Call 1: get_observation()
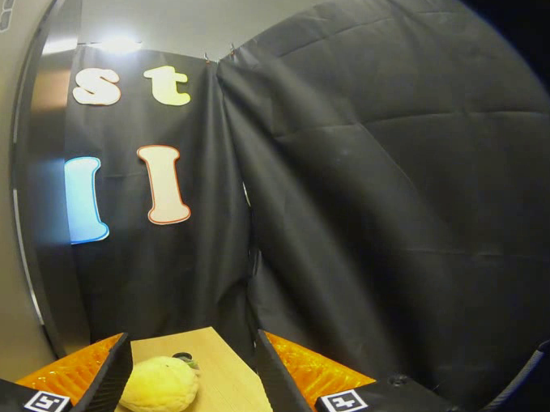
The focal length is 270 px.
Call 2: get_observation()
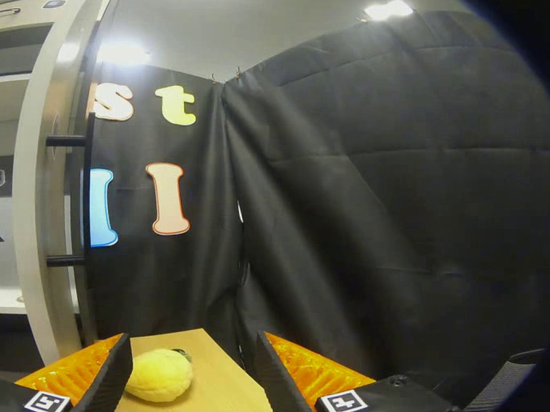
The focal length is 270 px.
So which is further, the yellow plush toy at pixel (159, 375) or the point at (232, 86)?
the point at (232, 86)

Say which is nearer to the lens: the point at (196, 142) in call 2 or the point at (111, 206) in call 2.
the point at (111, 206) in call 2

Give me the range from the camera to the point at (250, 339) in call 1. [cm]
about 97.5 cm

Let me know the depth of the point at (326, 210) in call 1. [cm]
about 77.5 cm

